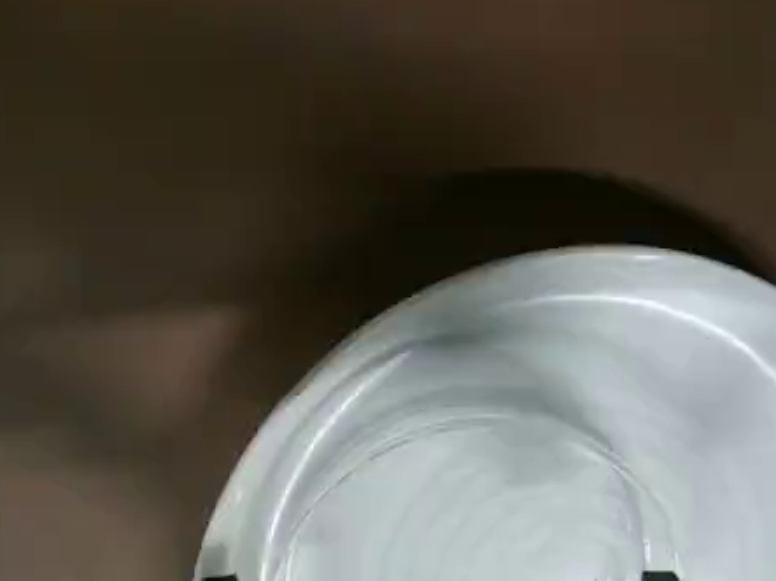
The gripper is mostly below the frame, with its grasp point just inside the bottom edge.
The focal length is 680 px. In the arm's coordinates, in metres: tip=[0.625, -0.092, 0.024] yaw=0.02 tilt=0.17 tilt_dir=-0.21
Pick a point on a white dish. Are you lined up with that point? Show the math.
White dish: pixel (670, 392)
Going straight down, the gripper lands at: (440, 552)
Offset right in the image ≈ 0.060 m
Offset up in the image ≈ 0.039 m
Image right, in the arm's axes = (cos(yaw), sin(yaw)) = (cos(0.02), sin(0.02)) = (1.000, 0.020)
Image up, in the arm's axes = (-sin(yaw), cos(yaw)) = (-0.020, 1.000)
Move = offset right × image right + offset up × image up = 0.060 × (1.000, 0.020) + 0.039 × (-0.020, 1.000) = (0.059, 0.040) m
New position = tip + move = (0.625, -0.092) + (0.059, 0.040) = (0.684, -0.052) m
Length of the move = √(0.059² + 0.040²) = 0.071 m
Lined up (within 0.02 m)? 0.071 ≥ 0.02, so no
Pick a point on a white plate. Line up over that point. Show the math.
White plate: pixel (755, 434)
Going straight down, the gripper lands at: (440, 552)
Offset right in the image ≈ 0.085 m
Offset up in the image ≈ 0.025 m
Image right, in the arm's axes = (cos(yaw), sin(yaw)) = (cos(0.02), sin(0.02)) = (1.000, 0.020)
Image up, in the arm's axes = (-sin(yaw), cos(yaw)) = (-0.020, 1.000)
Move = offset right × image right + offset up × image up = 0.085 × (1.000, 0.020) + 0.025 × (-0.020, 1.000) = (0.085, 0.027) m
New position = tip + move = (0.625, -0.092) + (0.085, 0.027) = (0.710, -0.065) m
Length of the move = √(0.085² + 0.027²) = 0.089 m
Already lined up (within 0.02 m)? 0.089 ≥ 0.02, so no
